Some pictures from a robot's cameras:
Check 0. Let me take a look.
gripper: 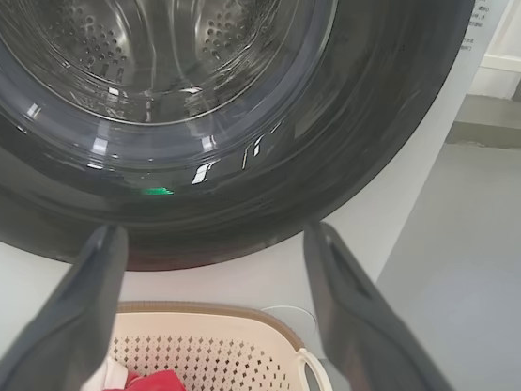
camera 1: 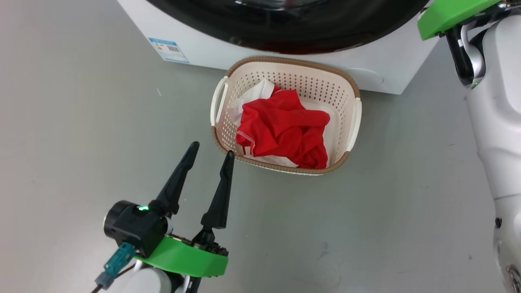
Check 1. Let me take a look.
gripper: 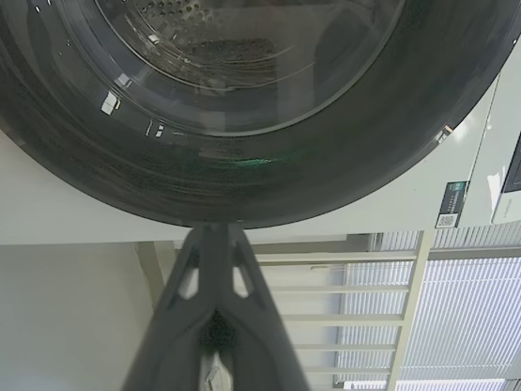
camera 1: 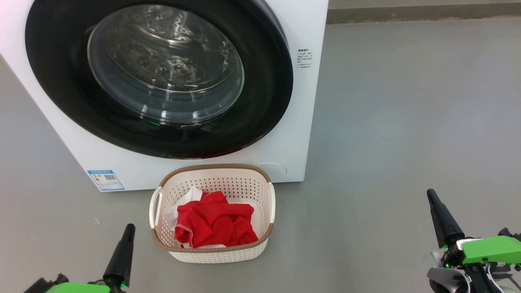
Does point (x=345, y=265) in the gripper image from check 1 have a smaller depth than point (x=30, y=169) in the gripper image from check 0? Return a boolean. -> false
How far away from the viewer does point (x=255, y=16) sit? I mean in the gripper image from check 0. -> 36.3 cm
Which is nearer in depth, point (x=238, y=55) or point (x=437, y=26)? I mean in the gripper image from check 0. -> point (x=437, y=26)
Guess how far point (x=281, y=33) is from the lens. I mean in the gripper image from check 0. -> 36.8 cm
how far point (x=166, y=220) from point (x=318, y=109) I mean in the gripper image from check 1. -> 18.4 cm
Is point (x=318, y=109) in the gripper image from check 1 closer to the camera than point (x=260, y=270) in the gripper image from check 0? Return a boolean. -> true
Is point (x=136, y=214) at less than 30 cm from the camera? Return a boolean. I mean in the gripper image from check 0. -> false
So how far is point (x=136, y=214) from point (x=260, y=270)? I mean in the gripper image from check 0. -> 16.8 cm
